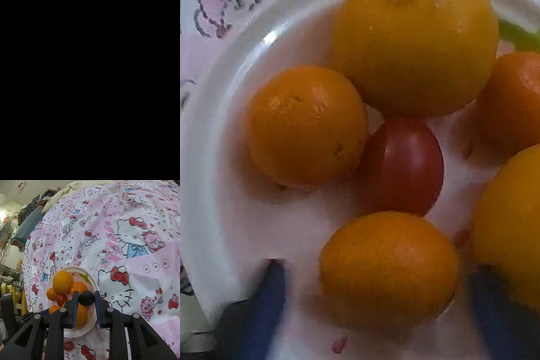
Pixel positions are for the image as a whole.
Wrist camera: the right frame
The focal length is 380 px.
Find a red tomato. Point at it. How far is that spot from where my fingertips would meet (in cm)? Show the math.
Where the fingertips would meet: at (377, 273), depth ≈ 13.1 cm
Red tomato: at (404, 167), depth ≈ 12.9 cm
Forward = object depth - fingertip depth = 12.9 - 13.1 = -0.2 cm
Right of the fingertips ≈ 0.9 cm
Down from the fingertips ≈ -3.7 cm
Distance = √(forward² + right² + down²) = √((-0.2)² + 0.9² + (-3.7)²) = 3.8 cm
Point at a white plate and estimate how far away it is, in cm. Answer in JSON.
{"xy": [216, 174], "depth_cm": 12.3}
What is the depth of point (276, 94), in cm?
11.6
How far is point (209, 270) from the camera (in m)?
0.109
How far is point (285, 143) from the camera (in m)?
0.116
